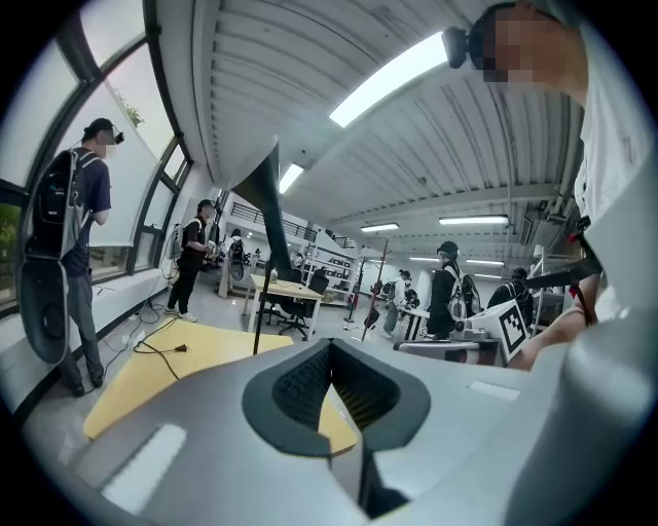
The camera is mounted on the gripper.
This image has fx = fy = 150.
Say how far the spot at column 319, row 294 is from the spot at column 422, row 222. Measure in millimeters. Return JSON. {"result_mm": 3063}
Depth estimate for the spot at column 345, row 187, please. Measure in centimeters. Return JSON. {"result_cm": 295.4}
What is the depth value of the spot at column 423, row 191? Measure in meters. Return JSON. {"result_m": 2.339}
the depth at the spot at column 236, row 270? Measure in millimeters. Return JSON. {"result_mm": 3059}
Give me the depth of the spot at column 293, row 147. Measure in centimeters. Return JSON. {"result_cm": 205.7}
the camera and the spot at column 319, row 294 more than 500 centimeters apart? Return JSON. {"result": false}
